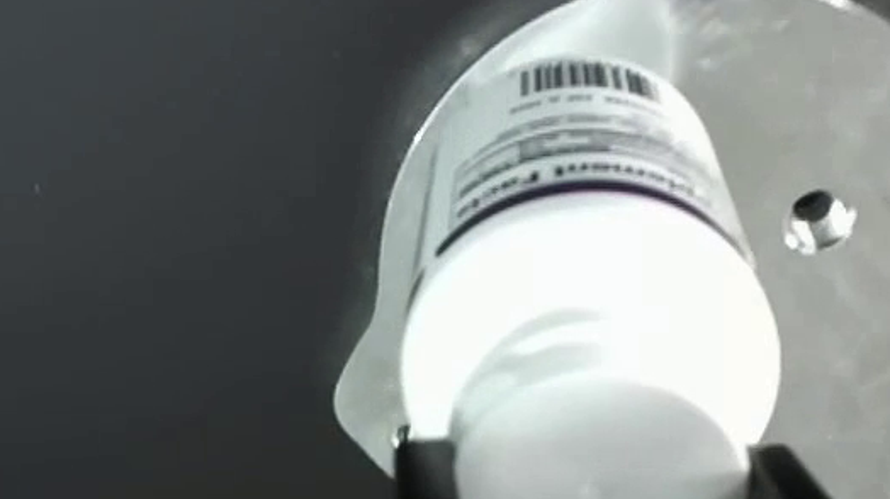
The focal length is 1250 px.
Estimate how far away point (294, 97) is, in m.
0.307
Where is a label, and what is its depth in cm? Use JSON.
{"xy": [578, 124], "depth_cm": 19.6}
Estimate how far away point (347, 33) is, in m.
0.298
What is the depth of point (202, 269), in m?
0.333
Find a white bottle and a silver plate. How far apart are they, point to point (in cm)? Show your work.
White bottle: pixel (593, 333), depth ~ 16.0 cm
Silver plate: pixel (887, 121), depth ~ 27.4 cm
Gap in the image plane ~ 9.9 cm
Depth gap = 27.4 - 16.0 = 11.4 cm
Distance = sqrt(gap in the image plane**2 + depth gap**2) = sqrt(9.9**2 + 11.4**2) = 15.1 cm
